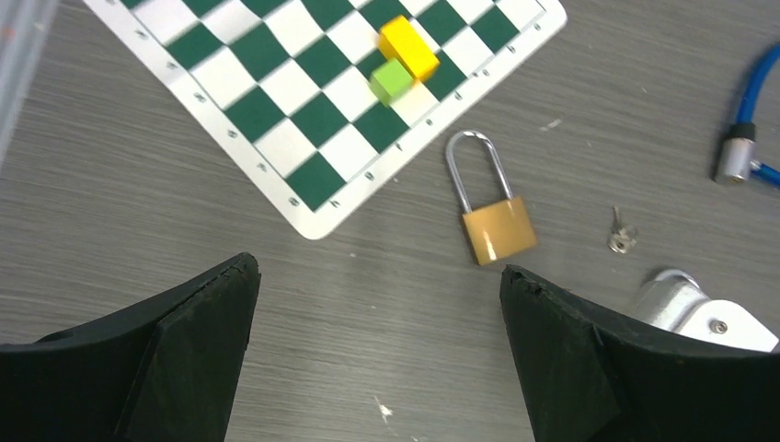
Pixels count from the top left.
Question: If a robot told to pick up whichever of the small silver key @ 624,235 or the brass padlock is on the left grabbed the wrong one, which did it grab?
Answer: the small silver key

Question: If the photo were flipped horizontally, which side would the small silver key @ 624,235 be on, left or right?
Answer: left

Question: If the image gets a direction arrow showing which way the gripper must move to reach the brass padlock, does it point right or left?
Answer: right

